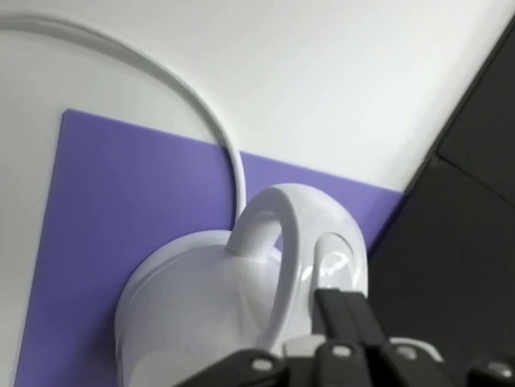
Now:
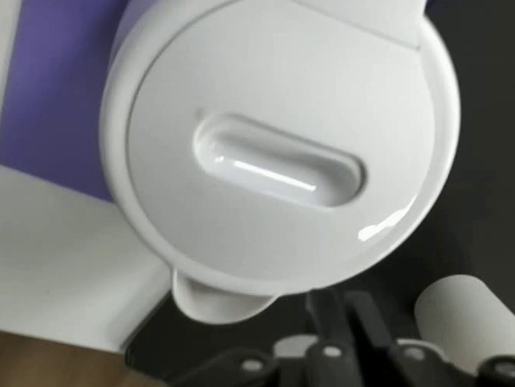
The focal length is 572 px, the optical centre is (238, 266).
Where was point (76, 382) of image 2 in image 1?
out of view
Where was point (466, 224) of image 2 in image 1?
out of view
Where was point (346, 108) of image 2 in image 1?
out of view
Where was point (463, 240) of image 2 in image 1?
out of view
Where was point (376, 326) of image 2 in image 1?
on the gripper
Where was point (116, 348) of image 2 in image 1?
out of view
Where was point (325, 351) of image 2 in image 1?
on the gripper
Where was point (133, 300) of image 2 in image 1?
out of view
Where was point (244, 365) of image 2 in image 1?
on the gripper
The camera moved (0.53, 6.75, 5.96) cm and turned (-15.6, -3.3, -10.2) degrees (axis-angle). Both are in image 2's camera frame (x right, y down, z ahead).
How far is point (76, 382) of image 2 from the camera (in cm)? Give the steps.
Match in image 1: out of view, so can't triangulate
Depth by eye: about 140.4 cm
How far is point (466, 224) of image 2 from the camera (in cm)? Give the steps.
Match in image 1: out of view, so can't triangulate
Depth by eye: about 42.0 cm
